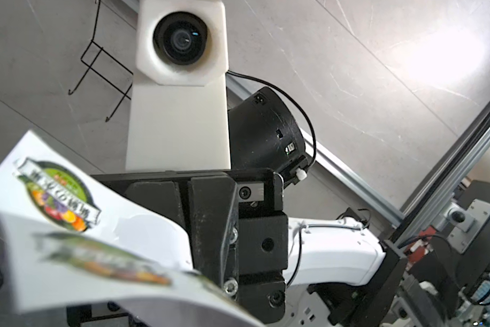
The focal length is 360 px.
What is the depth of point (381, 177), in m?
0.775
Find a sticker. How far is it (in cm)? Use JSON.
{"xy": [59, 193], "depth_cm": 8.2}
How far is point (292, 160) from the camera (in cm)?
26.3
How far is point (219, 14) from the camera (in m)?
0.136
